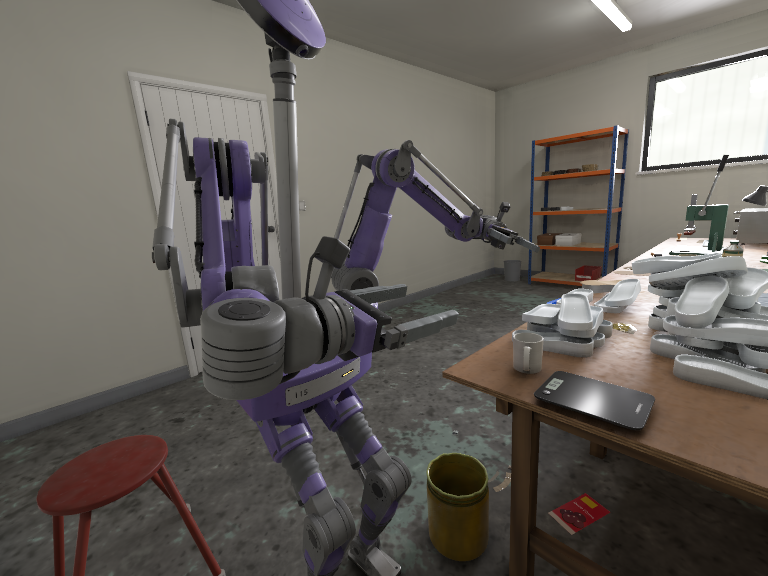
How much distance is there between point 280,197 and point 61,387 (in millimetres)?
2269

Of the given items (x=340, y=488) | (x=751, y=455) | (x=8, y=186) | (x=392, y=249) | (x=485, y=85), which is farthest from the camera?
(x=485, y=85)

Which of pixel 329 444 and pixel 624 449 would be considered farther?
pixel 329 444

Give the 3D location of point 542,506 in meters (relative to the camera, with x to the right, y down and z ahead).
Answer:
(0.600, 0.827, 1.332)

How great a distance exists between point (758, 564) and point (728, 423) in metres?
0.80

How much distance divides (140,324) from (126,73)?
5.175ft

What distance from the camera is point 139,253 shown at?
2.32m

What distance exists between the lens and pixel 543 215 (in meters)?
4.77

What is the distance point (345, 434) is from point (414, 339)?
0.76 metres

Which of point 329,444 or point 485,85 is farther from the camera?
point 485,85

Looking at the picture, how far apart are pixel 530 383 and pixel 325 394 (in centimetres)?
54.5

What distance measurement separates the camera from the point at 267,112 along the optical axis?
9.089 ft

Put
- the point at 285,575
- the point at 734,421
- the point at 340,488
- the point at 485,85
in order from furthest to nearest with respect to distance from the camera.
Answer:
the point at 485,85
the point at 340,488
the point at 285,575
the point at 734,421

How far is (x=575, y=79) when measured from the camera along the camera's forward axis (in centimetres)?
422.3

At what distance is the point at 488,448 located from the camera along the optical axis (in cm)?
166.1

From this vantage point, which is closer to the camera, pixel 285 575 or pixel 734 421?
pixel 734 421

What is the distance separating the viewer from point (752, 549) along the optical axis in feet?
3.69

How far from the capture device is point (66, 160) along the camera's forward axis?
2.02 m

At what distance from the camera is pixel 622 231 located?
4191mm

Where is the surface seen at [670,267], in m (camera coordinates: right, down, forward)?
(0.965, -0.069, 1.186)

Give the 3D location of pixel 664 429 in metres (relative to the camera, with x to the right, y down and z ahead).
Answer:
(0.577, 0.291, 0.724)

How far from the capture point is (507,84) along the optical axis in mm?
4658

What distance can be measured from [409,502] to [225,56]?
3.02 m
